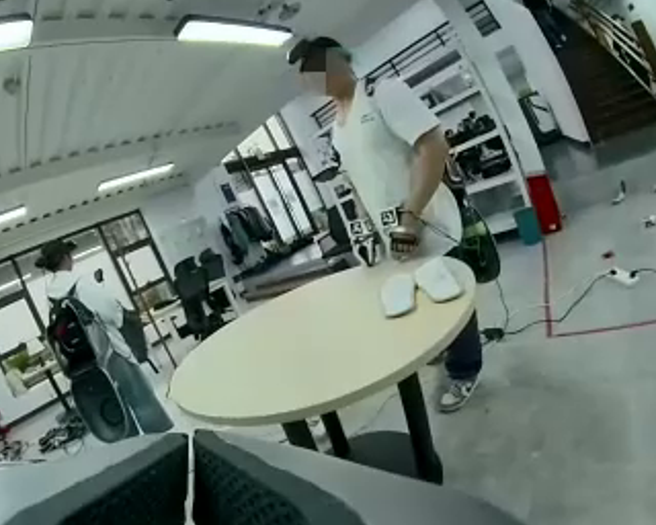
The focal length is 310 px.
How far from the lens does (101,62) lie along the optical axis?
69.64 inches

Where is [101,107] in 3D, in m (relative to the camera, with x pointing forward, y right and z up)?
(2.275, -2.023, 1.585)

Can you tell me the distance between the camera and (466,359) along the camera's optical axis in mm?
1441

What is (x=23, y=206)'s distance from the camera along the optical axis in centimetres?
226.0

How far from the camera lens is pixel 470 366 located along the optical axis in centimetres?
145.3

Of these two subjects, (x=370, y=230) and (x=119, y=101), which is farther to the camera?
(x=119, y=101)

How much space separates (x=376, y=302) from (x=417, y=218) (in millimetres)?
381

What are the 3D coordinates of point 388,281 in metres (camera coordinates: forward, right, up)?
(1.023, 0.187, -0.059)

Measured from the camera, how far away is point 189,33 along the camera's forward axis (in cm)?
173.2

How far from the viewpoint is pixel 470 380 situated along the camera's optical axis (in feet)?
4.856

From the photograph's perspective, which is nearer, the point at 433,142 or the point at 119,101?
the point at 433,142

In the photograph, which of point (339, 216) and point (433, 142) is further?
point (339, 216)

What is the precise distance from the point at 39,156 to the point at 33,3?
195.9cm

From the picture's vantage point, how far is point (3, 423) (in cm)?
237.6

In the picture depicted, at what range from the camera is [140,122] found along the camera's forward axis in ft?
9.931

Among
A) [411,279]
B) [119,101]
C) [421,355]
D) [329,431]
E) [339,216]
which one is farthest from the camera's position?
[339,216]

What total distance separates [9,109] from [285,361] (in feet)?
9.066

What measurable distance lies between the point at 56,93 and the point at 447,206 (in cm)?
282.3

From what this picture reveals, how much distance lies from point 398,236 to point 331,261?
354.7 centimetres

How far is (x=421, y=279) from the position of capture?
0.936 m

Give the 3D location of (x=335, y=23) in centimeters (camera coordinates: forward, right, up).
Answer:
(341.4, 31.1, 281.4)

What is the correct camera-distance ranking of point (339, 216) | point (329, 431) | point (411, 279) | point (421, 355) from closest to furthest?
point (421, 355)
point (411, 279)
point (329, 431)
point (339, 216)

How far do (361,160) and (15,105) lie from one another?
2.570 metres
